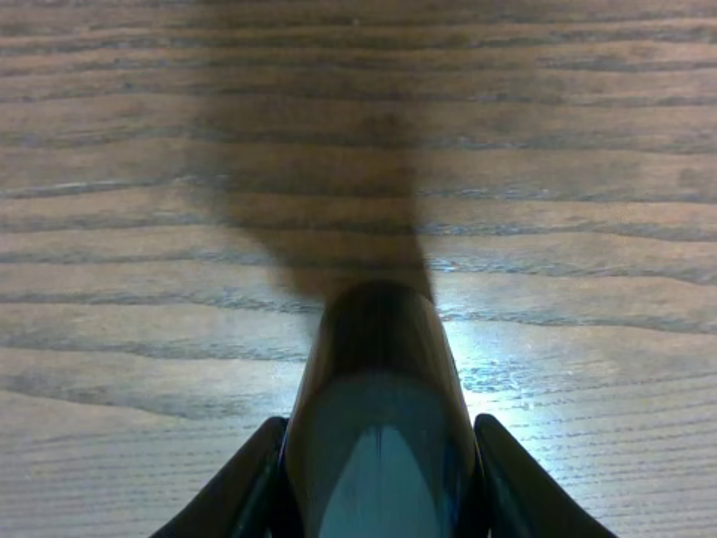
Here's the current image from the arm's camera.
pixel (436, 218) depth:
13 cm
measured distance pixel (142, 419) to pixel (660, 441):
16 cm
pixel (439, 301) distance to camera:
14 cm
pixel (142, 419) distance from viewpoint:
15 cm
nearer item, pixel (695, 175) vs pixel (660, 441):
pixel (695, 175)
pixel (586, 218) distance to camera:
13 cm
